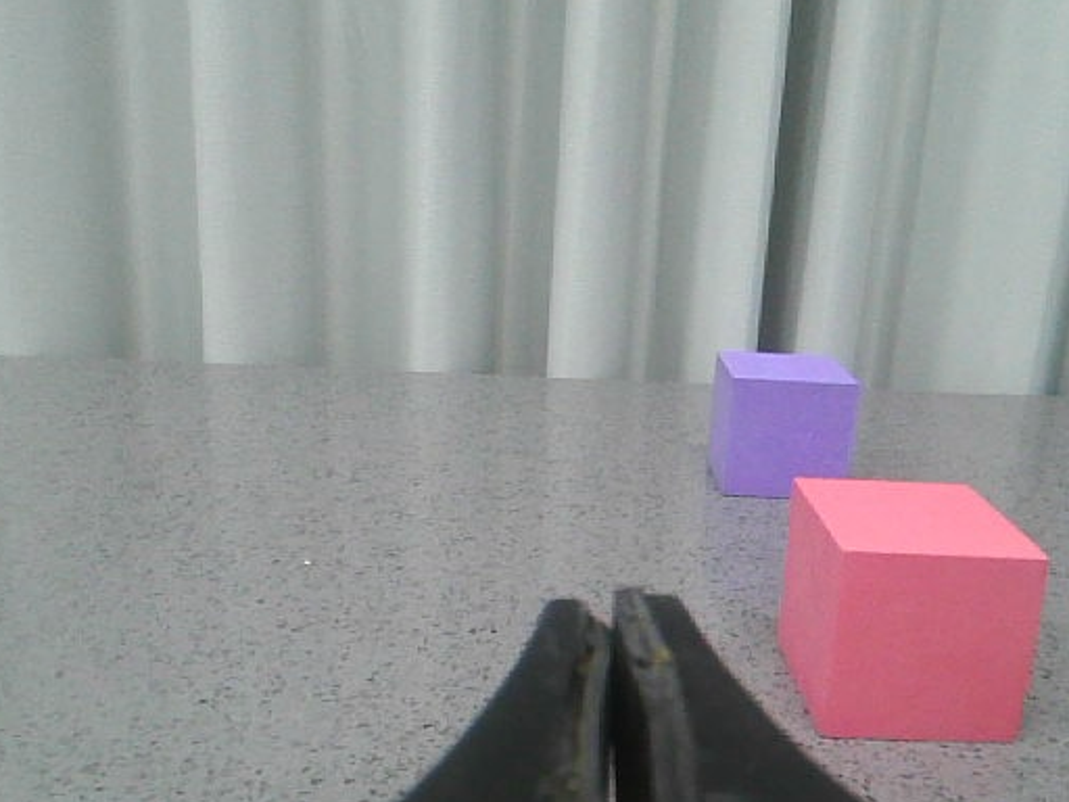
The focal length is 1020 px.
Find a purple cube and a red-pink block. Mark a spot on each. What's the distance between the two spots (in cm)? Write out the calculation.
Purple cube: pixel (784, 406), depth ≈ 49.1 cm
Red-pink block: pixel (909, 623), depth ≈ 29.6 cm
Offset across the image ≈ 6.8 cm
Depth offset = 49.1 - 29.6 = 19.5 cm
Straight-line distance = √(offset across the image² + depth offset²) = √(6.8² + 19.5²) = 20.7 cm
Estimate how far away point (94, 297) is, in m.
0.725
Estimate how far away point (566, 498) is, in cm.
48.6
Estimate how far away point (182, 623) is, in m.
0.351
